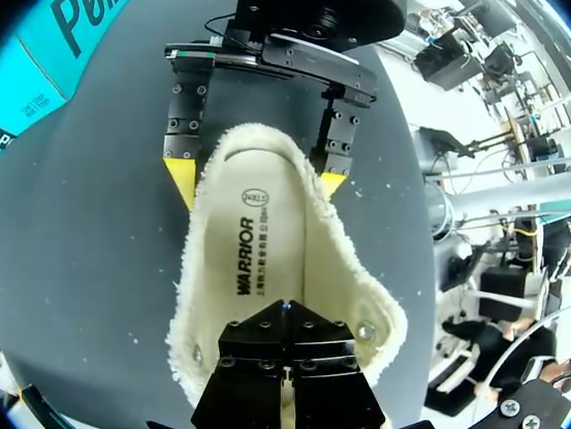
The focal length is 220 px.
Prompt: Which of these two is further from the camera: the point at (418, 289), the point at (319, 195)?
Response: The point at (418, 289).

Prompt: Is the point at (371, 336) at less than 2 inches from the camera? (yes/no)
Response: No.

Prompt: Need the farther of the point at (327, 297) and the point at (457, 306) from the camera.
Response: The point at (457, 306).

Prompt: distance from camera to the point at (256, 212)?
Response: 5.5 inches.

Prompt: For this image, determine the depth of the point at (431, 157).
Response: 32.3 inches.

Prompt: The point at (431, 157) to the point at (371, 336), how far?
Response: 40.0 inches.

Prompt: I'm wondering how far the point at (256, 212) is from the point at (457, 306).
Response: 77.8 inches.

